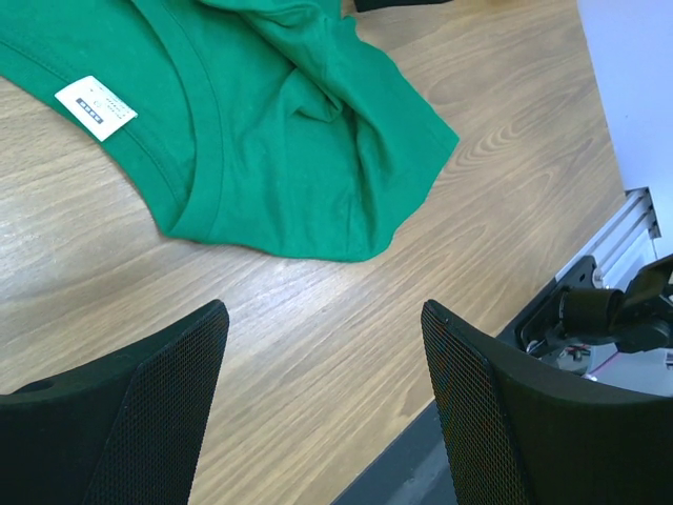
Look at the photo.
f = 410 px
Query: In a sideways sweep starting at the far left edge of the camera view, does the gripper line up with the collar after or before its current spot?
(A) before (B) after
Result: A
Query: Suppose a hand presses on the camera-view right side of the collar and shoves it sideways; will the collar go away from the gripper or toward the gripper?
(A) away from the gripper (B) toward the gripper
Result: A
